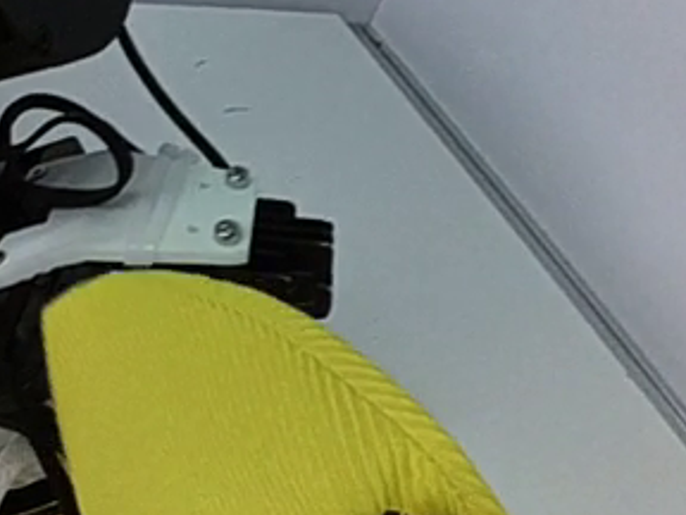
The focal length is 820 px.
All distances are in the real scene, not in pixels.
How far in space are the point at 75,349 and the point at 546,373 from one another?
17.64 inches

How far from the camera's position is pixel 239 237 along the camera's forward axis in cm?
20.9

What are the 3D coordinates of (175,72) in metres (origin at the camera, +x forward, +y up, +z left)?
(0.641, 0.147, 0.137)

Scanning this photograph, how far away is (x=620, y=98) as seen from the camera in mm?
639

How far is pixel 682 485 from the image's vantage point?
525mm

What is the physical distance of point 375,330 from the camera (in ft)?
1.728

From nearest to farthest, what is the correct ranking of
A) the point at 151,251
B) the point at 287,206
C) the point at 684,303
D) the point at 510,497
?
the point at 151,251
the point at 287,206
the point at 510,497
the point at 684,303

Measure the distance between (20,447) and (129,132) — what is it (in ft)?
1.118

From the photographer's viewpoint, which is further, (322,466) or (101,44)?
(101,44)

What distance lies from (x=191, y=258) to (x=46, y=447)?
0.109 metres

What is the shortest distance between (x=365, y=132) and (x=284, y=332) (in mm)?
583

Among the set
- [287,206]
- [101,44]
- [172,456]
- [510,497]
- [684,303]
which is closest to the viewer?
[172,456]

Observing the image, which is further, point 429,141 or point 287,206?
point 429,141

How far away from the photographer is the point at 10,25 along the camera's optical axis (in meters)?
0.142

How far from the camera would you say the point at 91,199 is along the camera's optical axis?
0.215m

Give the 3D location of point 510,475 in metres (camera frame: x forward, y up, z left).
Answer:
(0.480, -0.134, -0.100)

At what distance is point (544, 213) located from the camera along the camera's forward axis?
71.5 cm

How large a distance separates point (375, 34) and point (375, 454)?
32.00 inches

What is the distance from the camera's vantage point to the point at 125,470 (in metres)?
0.158

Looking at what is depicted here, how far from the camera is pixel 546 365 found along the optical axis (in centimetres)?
56.3

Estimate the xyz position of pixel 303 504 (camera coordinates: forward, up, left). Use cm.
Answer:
(11.8, -3.6, 0.6)

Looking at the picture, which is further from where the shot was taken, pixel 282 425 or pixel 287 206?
pixel 287 206

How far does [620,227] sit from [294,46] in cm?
33.8
